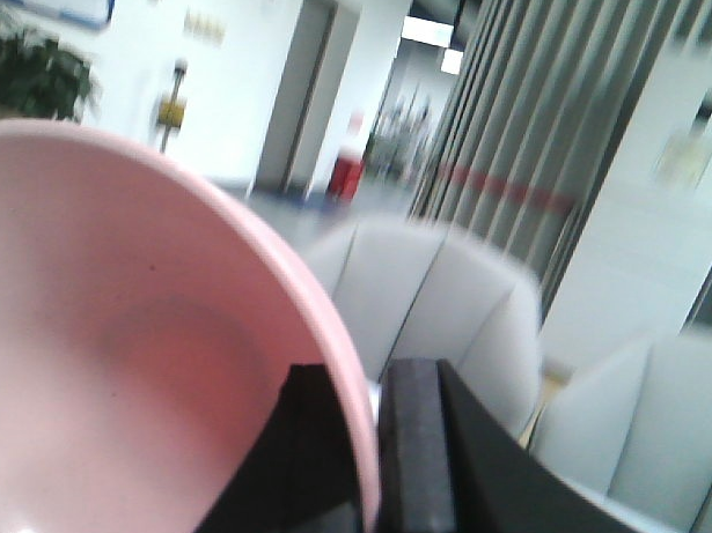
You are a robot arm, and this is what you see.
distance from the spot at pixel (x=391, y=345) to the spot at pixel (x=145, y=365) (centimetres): 85.2
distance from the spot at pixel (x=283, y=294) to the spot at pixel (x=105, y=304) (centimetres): 5.9
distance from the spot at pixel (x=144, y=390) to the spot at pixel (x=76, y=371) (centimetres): 1.9
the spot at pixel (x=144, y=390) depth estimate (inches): 6.5
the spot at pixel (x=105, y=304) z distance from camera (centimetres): 15.7
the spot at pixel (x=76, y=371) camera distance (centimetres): 16.2
